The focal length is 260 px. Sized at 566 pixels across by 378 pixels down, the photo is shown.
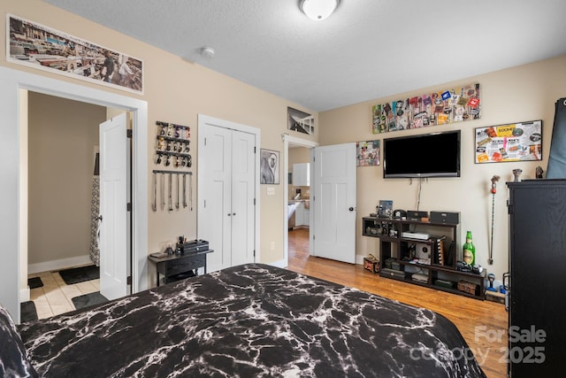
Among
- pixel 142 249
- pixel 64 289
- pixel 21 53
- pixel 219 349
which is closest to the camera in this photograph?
pixel 219 349

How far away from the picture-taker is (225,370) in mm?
823

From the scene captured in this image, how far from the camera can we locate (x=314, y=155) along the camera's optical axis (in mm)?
4965

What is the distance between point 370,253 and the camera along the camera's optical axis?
4.36m

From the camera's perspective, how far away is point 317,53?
2842 millimetres

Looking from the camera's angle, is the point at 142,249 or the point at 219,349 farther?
the point at 142,249

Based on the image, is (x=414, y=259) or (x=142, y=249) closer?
(x=142, y=249)

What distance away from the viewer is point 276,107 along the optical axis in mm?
4176

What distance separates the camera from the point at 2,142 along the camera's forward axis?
1.90 meters

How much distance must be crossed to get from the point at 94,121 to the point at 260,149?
9.77 ft

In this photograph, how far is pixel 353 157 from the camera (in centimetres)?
445

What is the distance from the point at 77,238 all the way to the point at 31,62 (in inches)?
127

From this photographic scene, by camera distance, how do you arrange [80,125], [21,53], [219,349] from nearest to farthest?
[219,349]
[21,53]
[80,125]

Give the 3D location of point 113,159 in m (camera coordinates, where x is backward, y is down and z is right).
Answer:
(-2.86, -0.32, -1.87)

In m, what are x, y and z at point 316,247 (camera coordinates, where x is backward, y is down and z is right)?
(-4.91, 1.11, 0.63)

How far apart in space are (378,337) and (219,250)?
2.66 metres

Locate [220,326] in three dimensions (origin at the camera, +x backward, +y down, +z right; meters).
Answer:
(-1.10, 0.58, -0.26)

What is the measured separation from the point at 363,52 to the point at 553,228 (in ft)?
7.48

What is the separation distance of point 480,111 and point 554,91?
0.67m

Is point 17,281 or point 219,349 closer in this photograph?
point 219,349

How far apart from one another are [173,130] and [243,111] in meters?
1.13

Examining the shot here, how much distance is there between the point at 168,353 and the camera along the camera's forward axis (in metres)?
0.91

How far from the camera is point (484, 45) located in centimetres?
267
